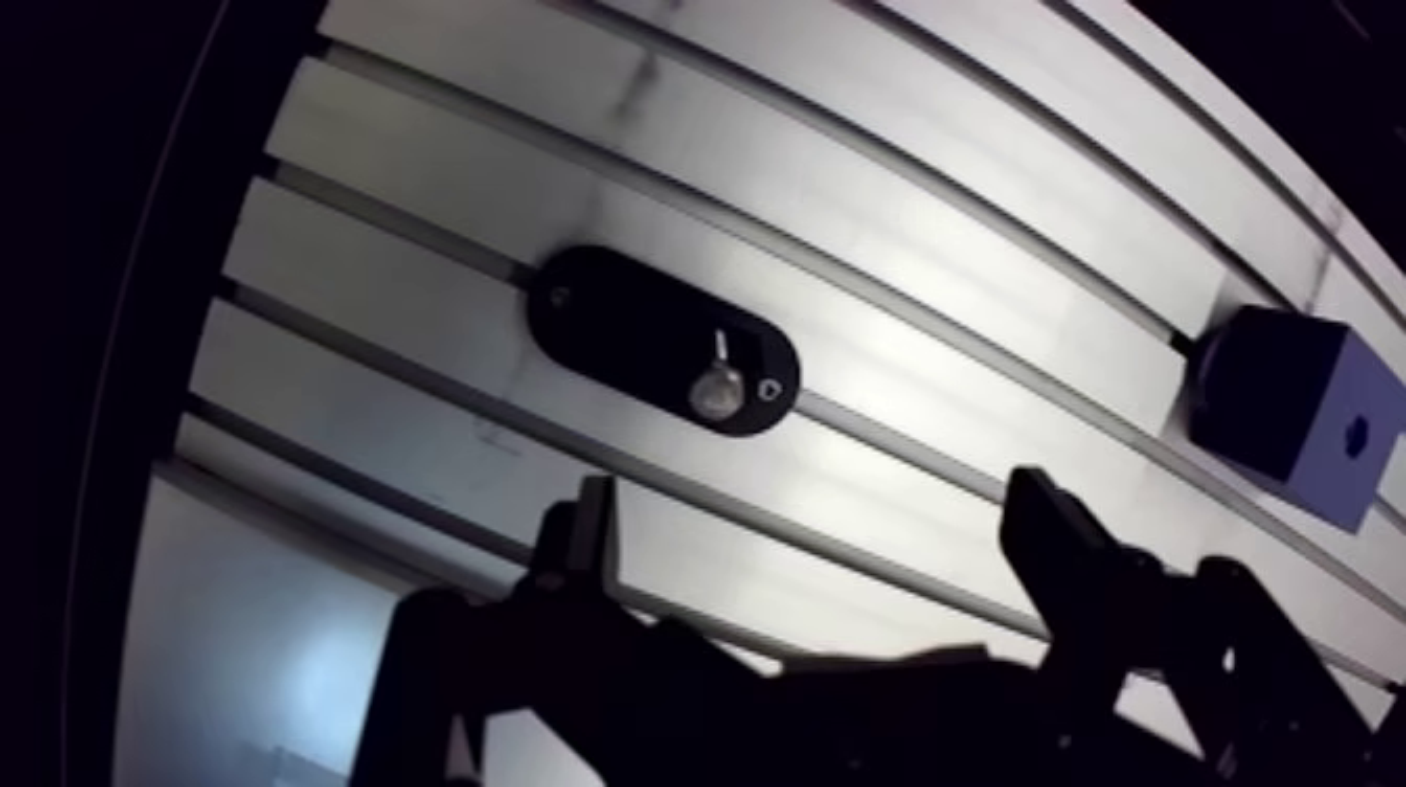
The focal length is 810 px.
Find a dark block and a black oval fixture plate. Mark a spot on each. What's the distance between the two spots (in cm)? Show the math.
Dark block: at (1300, 394), depth ≈ 26.5 cm
Black oval fixture plate: at (626, 323), depth ≈ 28.0 cm
Difference in the image plane ≈ 28.4 cm
Depth difference = 28.0 − 26.5 = 1.5 cm
Distance = √(difference in the image plane² + depth difference²) = √(28.4² + 1.5²) = 28.4 cm
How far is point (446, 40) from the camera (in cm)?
26.5
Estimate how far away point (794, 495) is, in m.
0.313
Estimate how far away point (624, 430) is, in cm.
30.1
